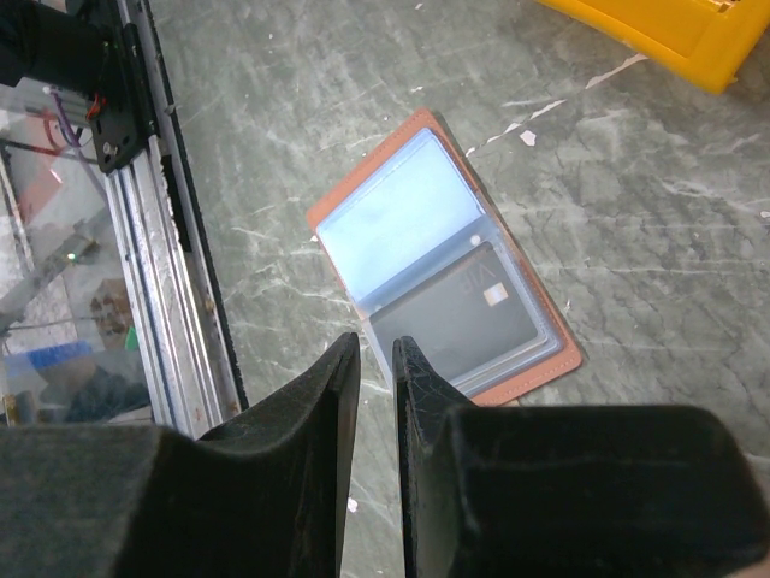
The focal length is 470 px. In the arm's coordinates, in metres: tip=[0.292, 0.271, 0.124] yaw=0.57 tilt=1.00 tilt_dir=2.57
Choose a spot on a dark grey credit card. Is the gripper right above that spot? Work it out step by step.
Dark grey credit card: pixel (466, 316)
Going straight down, the gripper lands at: (500, 318)
Offset right in the picture ~ -0.018 m
Offset up in the picture ~ 0.001 m
Picture right, in the arm's axes = (cos(yaw), sin(yaw)) = (cos(0.57), sin(0.57)) = (0.842, 0.540)
Picture up, in the arm's axes = (-sin(yaw), cos(yaw)) = (-0.540, 0.842)
Move = offset right * picture right + offset up * picture up = -0.018 * (0.842, 0.540) + 0.001 * (-0.540, 0.842) = (-0.016, -0.009) m
Target = tip + move = (0.292, 0.271) + (-0.016, -0.009) = (0.276, 0.262) m
Distance to move = sqrt((-0.016)**2 + (-0.009)**2) = 0.018 m
Lined up (within 0.02 m)? 0.018 < 0.02, so yes
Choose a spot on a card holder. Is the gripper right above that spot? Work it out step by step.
Card holder: pixel (431, 270)
Going straight down, the gripper lands at: (500, 318)
Offset right in the picture ~ -0.039 m
Offset up in the picture ~ 0.024 m
Picture right, in the arm's axes = (cos(yaw), sin(yaw)) = (cos(0.57), sin(0.57)) = (0.842, 0.540)
Picture up, in the arm's axes = (-sin(yaw), cos(yaw)) = (-0.540, 0.842)
Move = offset right * picture right + offset up * picture up = -0.039 * (0.842, 0.540) + 0.024 * (-0.540, 0.842) = (-0.046, -0.001) m
Target = tip + move = (0.292, 0.271) + (-0.046, -0.001) = (0.246, 0.270) m
Distance to move = sqrt((-0.046)**2 + (-0.001)**2) = 0.046 m
Lined up (within 0.02 m)? 0.046 >= 0.02, so no
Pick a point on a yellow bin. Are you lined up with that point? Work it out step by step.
Yellow bin: pixel (702, 39)
Going straight down, the gripper lands at: (500, 318)
Offset right in the picture ~ 0.084 m
Offset up in the picture ~ 0.103 m
Picture right, in the arm's axes = (cos(yaw), sin(yaw)) = (cos(0.57), sin(0.57)) = (0.842, 0.540)
Picture up, in the arm's axes = (-sin(yaw), cos(yaw)) = (-0.540, 0.842)
Move = offset right * picture right + offset up * picture up = 0.084 * (0.842, 0.540) + 0.103 * (-0.540, 0.842) = (0.015, 0.132) m
Target = tip + move = (0.292, 0.271) + (0.015, 0.132) = (0.307, 0.403) m
Distance to move = sqrt(0.015**2 + 0.132**2) = 0.133 m
Lined up (within 0.02 m)? 0.133 >= 0.02, so no
